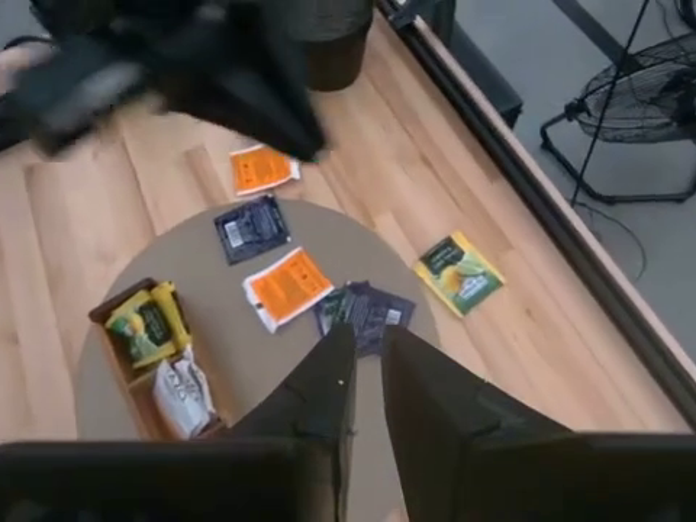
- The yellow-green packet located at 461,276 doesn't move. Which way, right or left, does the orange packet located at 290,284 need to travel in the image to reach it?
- Right.
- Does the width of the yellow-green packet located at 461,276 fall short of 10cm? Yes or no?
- Yes.
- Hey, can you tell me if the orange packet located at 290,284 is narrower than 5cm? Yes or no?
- No.
